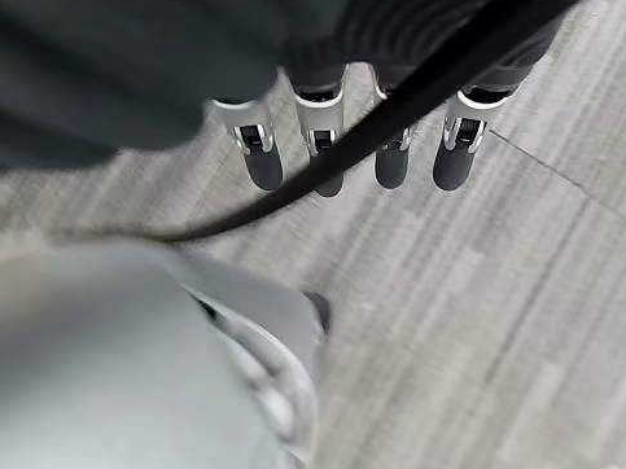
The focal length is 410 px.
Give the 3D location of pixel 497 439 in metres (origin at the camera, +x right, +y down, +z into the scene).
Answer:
(0.279, 0.312, 0.596)

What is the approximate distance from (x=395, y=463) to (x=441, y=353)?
0.590ft

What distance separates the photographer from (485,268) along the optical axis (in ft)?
2.07

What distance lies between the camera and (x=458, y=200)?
2.117 ft

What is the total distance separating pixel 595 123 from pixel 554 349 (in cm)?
35.9

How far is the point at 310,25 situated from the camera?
0.06 m

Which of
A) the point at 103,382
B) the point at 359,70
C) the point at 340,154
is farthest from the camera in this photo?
the point at 359,70

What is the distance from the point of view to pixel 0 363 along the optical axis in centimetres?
11.1

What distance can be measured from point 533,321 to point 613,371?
5.73 inches

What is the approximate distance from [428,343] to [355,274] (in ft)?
0.51

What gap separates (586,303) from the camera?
62.9cm

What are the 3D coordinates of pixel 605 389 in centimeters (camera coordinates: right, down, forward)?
(44.9, 23.8, 61.1)

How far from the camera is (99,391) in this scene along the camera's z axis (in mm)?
121

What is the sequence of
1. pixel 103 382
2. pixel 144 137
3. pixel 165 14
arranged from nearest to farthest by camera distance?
pixel 165 14 → pixel 144 137 → pixel 103 382

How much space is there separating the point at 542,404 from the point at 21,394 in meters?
0.69

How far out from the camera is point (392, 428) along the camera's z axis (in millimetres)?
594

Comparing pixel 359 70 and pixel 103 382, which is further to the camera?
pixel 359 70

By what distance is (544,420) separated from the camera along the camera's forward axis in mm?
602

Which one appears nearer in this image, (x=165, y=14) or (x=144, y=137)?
(x=165, y=14)

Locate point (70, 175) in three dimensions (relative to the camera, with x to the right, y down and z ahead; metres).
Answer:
(-0.371, -0.088, 0.640)

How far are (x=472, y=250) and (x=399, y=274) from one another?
4.64 inches

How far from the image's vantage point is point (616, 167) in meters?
0.66

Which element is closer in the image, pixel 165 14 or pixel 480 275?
pixel 165 14
